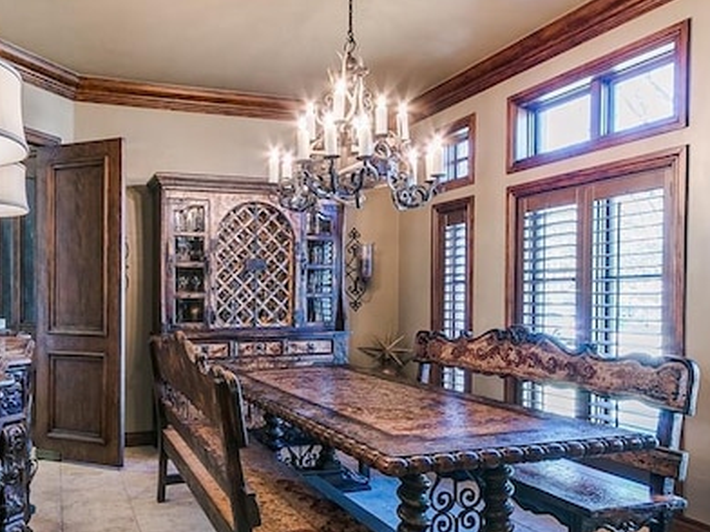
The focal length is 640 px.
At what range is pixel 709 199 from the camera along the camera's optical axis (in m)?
3.36

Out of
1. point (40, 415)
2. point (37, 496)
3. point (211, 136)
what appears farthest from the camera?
point (211, 136)

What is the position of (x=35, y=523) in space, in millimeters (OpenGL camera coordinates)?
(-1731, -1396, -3196)

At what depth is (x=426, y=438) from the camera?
7.09 feet

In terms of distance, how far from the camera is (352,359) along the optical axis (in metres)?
5.84

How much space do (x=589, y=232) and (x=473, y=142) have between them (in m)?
1.40

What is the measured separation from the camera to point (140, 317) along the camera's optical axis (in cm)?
514

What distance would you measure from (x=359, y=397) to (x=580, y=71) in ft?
8.39

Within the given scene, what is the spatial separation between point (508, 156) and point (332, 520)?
3274mm

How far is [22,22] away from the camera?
13.0 feet

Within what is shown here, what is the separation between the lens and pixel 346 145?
3267mm

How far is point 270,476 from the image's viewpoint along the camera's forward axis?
2627mm

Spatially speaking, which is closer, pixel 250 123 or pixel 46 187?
pixel 46 187

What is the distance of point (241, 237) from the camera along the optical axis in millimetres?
5194

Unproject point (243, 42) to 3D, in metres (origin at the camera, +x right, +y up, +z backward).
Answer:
(-0.76, 1.48, -4.39)

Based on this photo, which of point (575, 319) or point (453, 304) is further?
point (453, 304)

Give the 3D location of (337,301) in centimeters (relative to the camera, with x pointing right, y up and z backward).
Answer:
(-16, -31, -545)

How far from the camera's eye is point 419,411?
104 inches

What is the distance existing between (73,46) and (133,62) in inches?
17.6

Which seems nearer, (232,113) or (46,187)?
(46,187)

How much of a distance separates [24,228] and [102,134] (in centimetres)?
98

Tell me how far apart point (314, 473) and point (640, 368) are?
6.72 feet

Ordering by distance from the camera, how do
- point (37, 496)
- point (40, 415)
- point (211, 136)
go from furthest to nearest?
point (211, 136) → point (40, 415) → point (37, 496)
